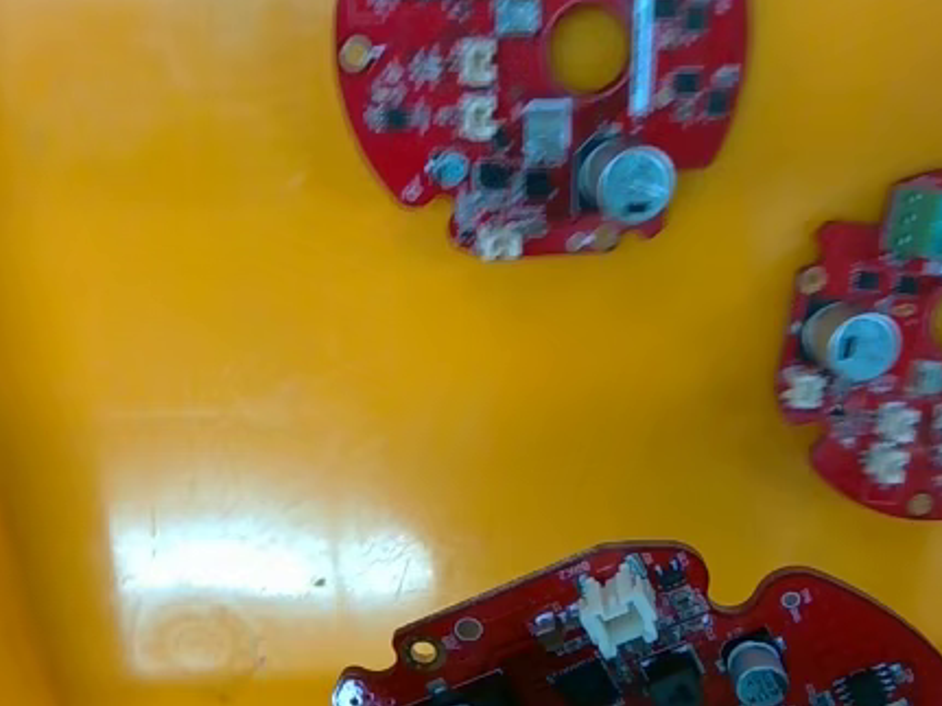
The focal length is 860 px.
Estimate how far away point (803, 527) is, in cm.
24.3
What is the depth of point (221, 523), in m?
0.236
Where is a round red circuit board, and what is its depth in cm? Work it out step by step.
Pixel: (444, 33)
Edges: (338, 22), (743, 51)
Size in the image = sqrt((743 - 338)^2 + (51 - 22)^2) = 406 px
True size: about 8.9 cm
Distance = focal length * true size / size in the image = 860 * 8.9 / 406 = 18.9 cm
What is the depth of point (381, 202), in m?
0.203
